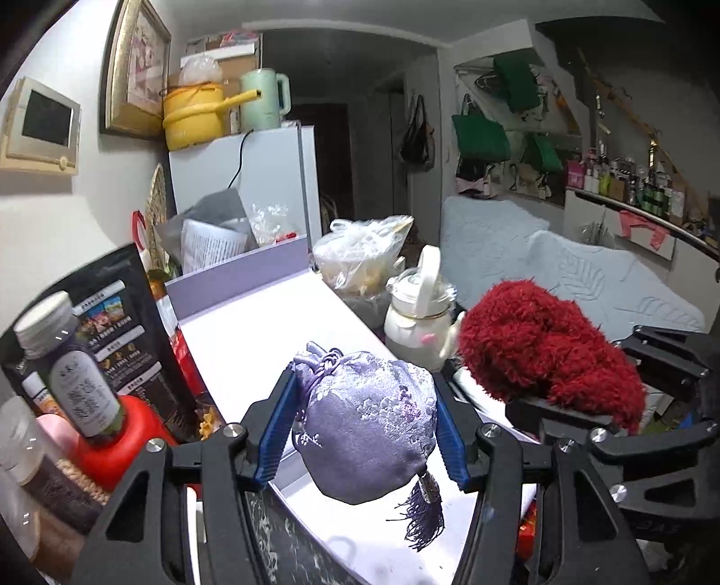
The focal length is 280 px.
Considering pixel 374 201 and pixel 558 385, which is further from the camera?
pixel 374 201

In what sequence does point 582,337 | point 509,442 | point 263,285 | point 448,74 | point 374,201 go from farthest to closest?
point 374,201 → point 448,74 → point 263,285 → point 582,337 → point 509,442

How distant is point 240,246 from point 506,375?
0.46 m

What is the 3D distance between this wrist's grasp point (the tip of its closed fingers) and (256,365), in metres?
0.21

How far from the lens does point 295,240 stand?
15.72 inches

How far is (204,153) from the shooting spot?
698mm

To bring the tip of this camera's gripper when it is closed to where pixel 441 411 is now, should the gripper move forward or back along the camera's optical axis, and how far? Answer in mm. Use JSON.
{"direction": "back", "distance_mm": 39}

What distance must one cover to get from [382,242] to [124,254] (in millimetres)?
377

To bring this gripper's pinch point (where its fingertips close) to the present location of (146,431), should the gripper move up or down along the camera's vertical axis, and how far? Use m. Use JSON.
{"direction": "down", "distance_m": 0.073}

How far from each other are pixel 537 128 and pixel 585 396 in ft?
9.09

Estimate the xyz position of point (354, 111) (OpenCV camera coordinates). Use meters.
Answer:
(-0.053, -2.617, 3.098)

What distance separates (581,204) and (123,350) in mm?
1925

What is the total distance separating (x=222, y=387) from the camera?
27.3 cm

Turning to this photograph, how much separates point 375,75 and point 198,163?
2487 mm

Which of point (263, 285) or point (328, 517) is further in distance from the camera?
point (263, 285)

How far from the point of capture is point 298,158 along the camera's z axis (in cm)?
82.9

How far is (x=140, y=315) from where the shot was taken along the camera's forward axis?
0.764 ft

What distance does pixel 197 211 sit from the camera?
42.9cm

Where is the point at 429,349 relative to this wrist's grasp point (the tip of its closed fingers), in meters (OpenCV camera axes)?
(0.095, 0.025, 0.227)

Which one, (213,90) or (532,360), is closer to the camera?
(532,360)

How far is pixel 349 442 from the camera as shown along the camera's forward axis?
0.09m

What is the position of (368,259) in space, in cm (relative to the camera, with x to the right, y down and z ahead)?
(1.6, -6.9, 42.6)

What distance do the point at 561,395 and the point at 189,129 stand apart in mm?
995

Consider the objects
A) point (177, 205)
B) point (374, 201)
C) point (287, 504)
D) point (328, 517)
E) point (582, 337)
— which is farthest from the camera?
point (374, 201)

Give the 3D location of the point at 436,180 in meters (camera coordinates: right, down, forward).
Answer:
(0.592, -0.942, 1.891)

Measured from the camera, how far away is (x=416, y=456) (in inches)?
3.45

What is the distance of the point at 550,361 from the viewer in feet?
0.30
